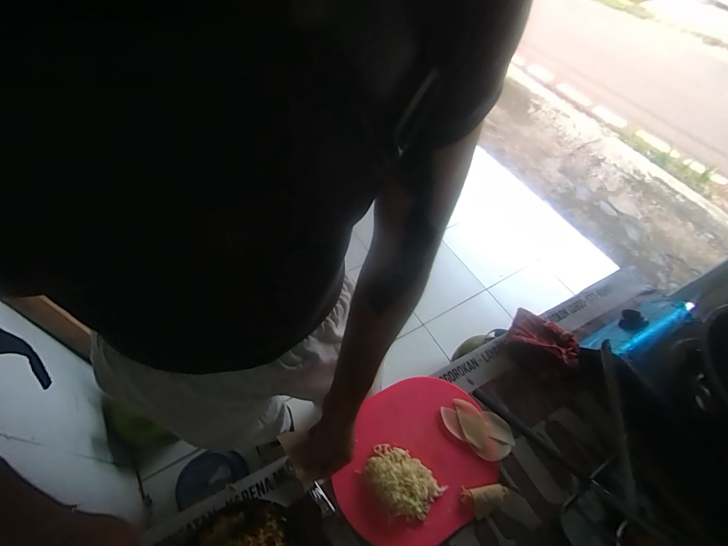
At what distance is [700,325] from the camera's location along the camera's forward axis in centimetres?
64.4

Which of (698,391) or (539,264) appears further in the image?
(539,264)

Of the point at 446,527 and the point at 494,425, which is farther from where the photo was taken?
the point at 494,425

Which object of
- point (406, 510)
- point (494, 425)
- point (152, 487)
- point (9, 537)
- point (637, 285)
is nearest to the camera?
point (9, 537)

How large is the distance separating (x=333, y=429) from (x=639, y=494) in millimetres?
531

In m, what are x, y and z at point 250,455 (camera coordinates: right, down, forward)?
(-0.376, 0.604, 1.119)

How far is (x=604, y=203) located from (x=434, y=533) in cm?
261.9

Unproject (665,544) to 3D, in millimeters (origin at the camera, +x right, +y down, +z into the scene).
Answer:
(449, 404, 504)

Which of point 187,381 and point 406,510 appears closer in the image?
point 187,381

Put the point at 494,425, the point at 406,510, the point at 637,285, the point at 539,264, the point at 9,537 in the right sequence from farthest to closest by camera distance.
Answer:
1. the point at 539,264
2. the point at 637,285
3. the point at 494,425
4. the point at 406,510
5. the point at 9,537

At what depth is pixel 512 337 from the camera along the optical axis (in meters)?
0.721

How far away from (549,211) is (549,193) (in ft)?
0.721

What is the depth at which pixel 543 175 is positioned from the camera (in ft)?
8.341

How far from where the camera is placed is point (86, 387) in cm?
100.6

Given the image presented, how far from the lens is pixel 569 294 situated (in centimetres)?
173.9

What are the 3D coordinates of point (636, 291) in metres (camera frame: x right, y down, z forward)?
(0.707, 0.047, 0.881)

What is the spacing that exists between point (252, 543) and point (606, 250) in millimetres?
2274

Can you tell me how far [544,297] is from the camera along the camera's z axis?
5.688 feet

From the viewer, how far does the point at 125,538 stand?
380 millimetres

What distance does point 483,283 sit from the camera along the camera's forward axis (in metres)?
1.759

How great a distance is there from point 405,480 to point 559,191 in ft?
8.178

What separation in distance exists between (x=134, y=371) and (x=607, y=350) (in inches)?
30.10

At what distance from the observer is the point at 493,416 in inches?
25.10
